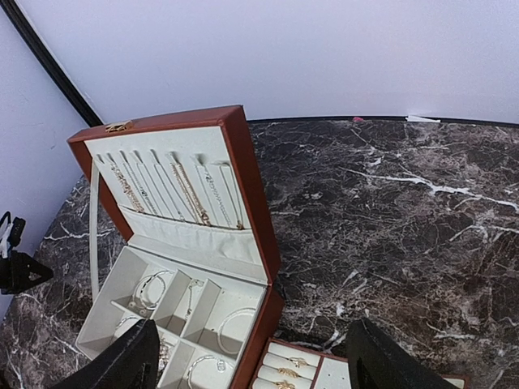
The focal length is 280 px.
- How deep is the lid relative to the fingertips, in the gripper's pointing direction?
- about 17.8 centimetres
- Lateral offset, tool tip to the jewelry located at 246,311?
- 0.8 centimetres to the left
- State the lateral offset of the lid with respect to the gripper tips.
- 6.9 centimetres to the left
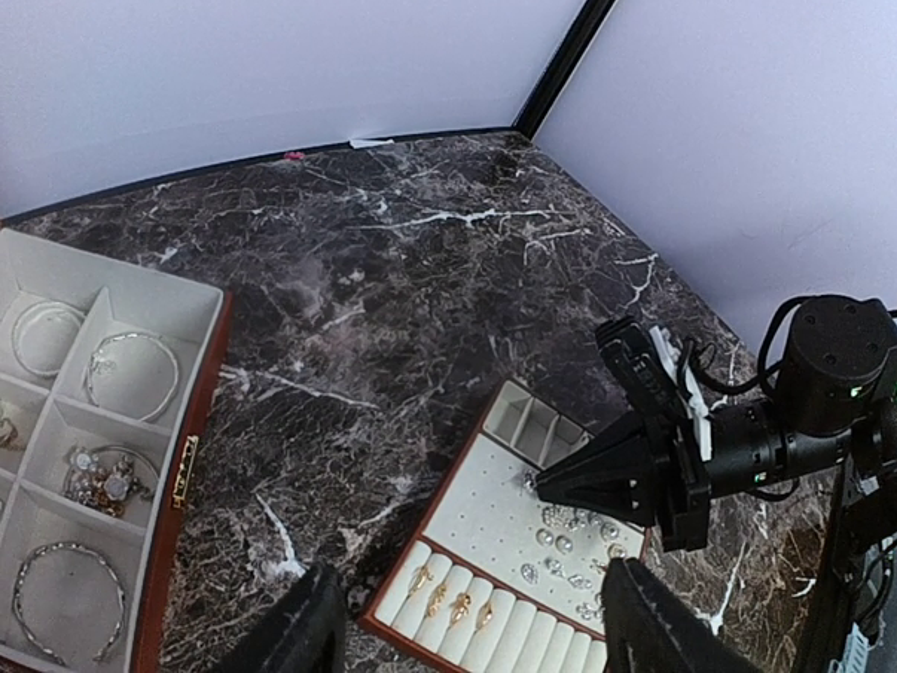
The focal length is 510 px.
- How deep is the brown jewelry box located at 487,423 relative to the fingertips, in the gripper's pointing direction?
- about 22.7 centimetres
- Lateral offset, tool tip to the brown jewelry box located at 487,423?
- 1.2 centimetres to the right
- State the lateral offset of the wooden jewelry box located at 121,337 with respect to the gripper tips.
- 22.8 centimetres to the left
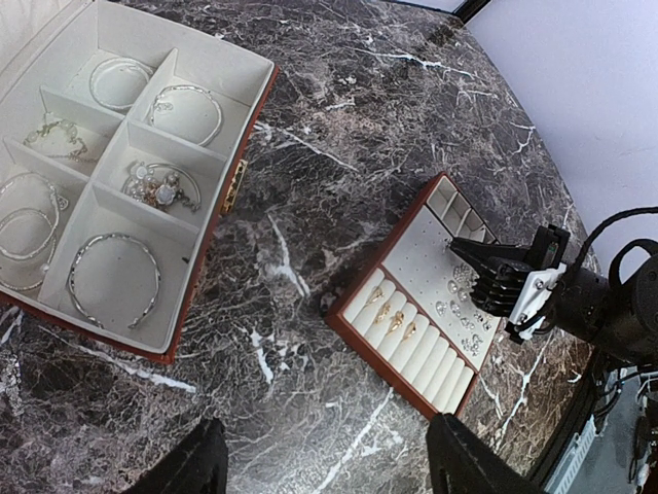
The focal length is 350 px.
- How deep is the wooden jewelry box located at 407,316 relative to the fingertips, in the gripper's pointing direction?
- about 17.4 centimetres
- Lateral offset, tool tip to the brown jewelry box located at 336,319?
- 0.9 centimetres to the right
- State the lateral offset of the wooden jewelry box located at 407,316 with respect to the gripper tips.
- 6.9 centimetres to the right
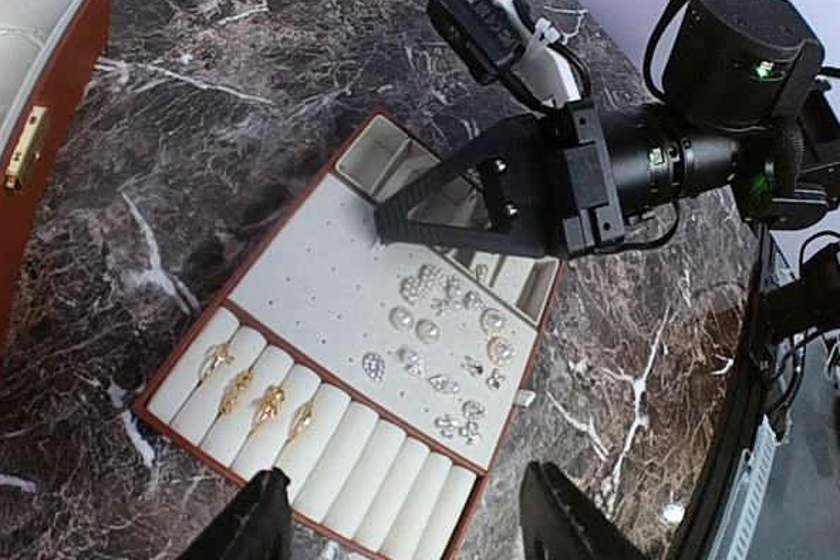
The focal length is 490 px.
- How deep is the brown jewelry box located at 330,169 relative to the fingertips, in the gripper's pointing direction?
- about 18.1 centimetres
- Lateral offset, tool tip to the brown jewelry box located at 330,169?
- 3.8 centimetres to the left
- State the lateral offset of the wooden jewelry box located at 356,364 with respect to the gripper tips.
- 2.1 centimetres to the left
